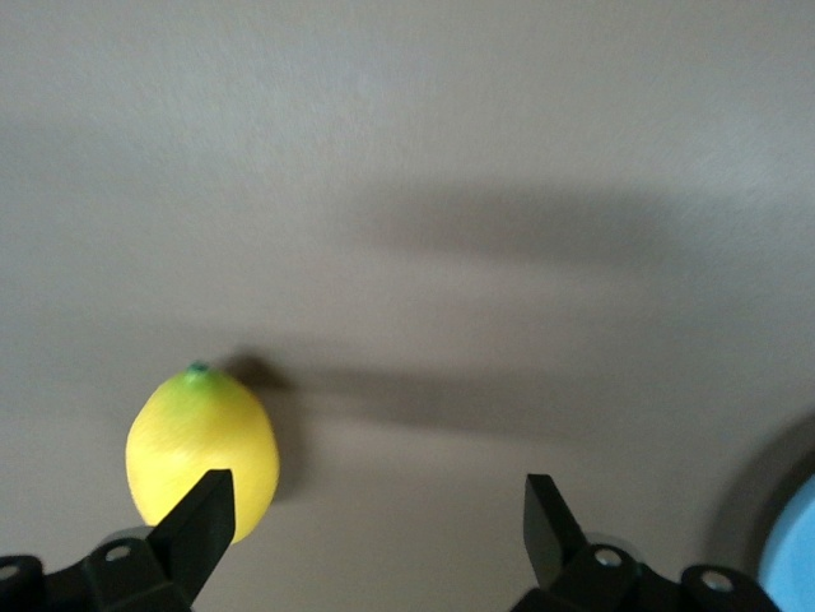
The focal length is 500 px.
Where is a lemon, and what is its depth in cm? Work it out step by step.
Position in the image: (201, 421)
Edge pixels: (128, 433), (278, 465)
Size in pixels = sqrt((278 - 128)^2 + (465 - 433)^2) = 153 px
Actual size ≈ 6.8 cm
Depth = focal length * actual size / size in pixels = 500 * 6.8 / 153 = 22.2 cm
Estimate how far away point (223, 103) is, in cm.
21.9
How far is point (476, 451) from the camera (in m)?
0.263
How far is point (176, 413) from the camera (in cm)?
21.4
